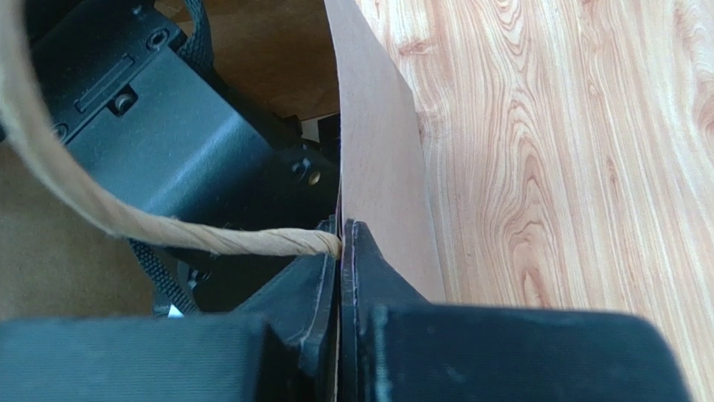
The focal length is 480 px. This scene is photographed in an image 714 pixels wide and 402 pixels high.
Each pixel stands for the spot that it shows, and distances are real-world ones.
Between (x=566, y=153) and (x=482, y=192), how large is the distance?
3.28 inches

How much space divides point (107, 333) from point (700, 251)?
1.557 ft

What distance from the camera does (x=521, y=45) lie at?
0.47 meters

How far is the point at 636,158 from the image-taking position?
16.75 inches

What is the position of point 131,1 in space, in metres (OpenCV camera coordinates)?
(-0.070, -0.062, 0.141)

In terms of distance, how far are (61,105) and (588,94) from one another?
0.44m

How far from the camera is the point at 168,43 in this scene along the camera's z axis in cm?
13.3

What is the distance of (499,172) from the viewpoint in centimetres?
43.7

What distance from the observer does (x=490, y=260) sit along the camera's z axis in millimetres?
419

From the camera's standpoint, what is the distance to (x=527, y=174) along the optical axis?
433 millimetres

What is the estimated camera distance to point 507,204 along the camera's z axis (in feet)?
1.41

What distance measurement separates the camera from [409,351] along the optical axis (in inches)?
1.32

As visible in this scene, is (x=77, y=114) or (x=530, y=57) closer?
(x=77, y=114)

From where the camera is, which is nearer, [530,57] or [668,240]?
[668,240]

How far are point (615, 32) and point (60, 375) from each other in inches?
21.01

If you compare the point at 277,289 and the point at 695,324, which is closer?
the point at 277,289

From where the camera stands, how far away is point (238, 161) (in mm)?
123

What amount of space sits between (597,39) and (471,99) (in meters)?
0.14

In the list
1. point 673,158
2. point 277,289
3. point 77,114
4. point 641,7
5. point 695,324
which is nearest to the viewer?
point 277,289

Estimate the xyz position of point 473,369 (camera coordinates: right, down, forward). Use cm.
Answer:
(0.8, 1.1, 3.3)

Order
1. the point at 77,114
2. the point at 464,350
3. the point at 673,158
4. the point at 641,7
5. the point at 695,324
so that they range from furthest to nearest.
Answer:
the point at 641,7
the point at 673,158
the point at 695,324
the point at 77,114
the point at 464,350

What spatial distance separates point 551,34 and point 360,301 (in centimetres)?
46.1

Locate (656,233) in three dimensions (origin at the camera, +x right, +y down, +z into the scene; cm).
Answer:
(25.2, 2.7, 40.8)
